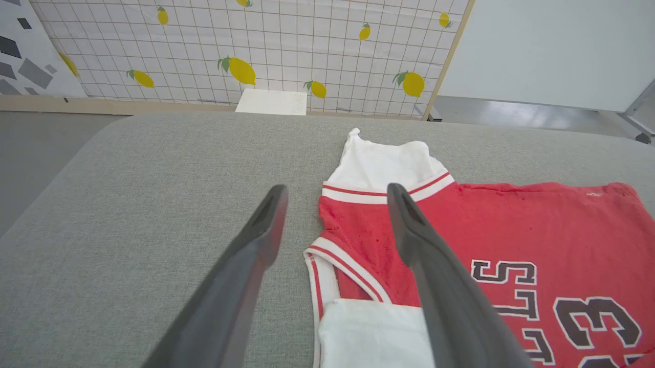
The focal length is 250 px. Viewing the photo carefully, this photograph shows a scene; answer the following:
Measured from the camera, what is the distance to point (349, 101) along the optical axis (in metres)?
0.941

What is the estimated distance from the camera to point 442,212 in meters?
0.278

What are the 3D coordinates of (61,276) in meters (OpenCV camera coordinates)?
(-0.238, 0.092, 0.210)

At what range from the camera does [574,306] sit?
0.217 m

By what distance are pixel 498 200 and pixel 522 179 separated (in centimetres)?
7.2

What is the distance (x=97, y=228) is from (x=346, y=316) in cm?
26.0

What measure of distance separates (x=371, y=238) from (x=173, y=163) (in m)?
0.258

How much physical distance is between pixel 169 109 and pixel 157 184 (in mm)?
815

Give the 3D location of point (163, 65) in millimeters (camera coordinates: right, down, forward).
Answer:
(-546, -369, 820)

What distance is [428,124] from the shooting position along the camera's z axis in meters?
0.434

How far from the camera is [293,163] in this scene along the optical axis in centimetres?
32.2

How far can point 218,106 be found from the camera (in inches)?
37.18

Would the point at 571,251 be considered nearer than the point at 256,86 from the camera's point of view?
Yes

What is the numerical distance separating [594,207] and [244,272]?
0.429m

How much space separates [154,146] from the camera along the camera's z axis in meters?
0.336

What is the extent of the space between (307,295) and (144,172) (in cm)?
24.8

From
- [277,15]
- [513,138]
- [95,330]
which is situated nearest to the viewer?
[95,330]

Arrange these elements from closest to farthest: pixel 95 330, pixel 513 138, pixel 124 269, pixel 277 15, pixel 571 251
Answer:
pixel 95 330, pixel 124 269, pixel 571 251, pixel 513 138, pixel 277 15

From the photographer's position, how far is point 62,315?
0.188m

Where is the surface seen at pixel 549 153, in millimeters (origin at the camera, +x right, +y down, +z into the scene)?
(366, -36, 397)

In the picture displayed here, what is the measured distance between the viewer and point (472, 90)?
112.6 cm

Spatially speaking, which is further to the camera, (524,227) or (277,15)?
(277,15)

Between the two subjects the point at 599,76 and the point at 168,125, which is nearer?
the point at 168,125
